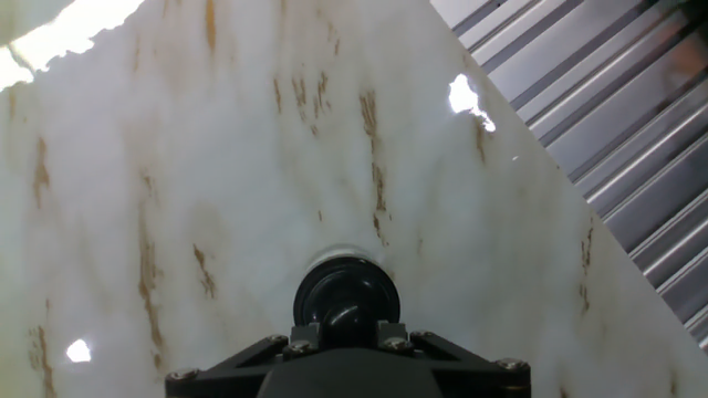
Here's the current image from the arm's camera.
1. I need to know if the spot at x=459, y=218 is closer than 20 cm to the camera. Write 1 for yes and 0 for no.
0
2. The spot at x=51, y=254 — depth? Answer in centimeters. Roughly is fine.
roughly 39 cm
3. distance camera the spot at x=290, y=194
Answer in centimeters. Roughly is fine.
roughly 41 cm
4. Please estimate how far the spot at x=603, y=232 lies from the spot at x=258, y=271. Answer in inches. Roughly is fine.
roughly 11 in
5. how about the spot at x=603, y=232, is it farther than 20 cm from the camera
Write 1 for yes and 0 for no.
1
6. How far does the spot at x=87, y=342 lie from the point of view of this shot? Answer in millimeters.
roughly 392 mm
